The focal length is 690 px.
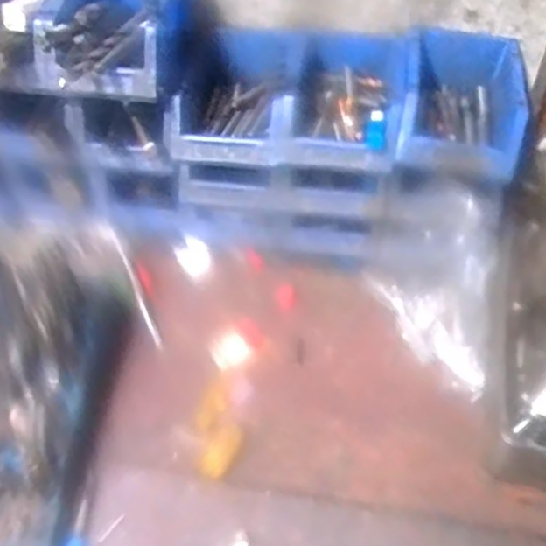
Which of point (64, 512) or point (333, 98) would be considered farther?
point (333, 98)

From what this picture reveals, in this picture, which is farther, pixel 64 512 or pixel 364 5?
pixel 364 5

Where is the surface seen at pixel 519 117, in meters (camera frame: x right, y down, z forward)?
(0.214, -0.135, 0.610)

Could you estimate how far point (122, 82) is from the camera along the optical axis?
0.608 m

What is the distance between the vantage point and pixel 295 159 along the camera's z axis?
63.7cm

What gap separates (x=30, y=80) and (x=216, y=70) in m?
0.195

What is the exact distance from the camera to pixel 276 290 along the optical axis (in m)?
0.721

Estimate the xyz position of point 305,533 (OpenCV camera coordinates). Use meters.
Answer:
(0.028, 0.226, 0.589)

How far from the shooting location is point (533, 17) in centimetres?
65.6

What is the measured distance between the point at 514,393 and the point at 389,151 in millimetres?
239

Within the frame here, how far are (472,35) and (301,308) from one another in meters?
0.312

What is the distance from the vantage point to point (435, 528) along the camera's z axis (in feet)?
1.923

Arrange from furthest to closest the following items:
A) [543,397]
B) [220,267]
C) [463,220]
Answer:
[220,267], [463,220], [543,397]

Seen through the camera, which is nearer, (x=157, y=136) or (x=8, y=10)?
(x=8, y=10)

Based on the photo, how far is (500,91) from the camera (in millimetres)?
683

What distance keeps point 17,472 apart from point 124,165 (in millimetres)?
307

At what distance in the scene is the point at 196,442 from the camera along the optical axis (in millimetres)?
638

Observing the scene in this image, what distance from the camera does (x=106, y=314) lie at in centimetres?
68.7

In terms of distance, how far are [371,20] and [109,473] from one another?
0.499 m

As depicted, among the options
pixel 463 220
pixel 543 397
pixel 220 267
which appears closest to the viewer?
pixel 543 397

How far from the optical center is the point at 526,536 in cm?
57.4

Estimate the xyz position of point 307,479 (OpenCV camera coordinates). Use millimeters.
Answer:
(31, 187, 618)

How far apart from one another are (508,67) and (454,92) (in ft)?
0.174
